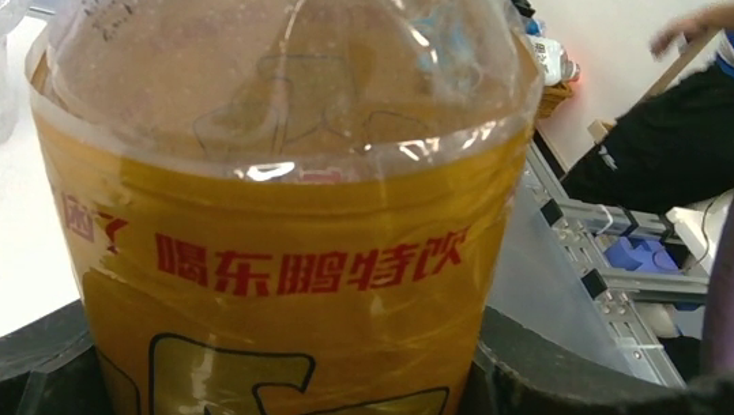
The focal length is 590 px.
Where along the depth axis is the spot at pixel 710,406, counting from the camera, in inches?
roughly 1.6in
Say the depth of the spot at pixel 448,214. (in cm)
roughly 6.9cm
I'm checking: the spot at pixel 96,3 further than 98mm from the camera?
no
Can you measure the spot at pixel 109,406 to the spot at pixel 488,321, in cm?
roughly 6.1cm
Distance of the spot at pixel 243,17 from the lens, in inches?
roughly 2.2in
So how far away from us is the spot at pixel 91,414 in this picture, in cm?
roughly 8.3cm
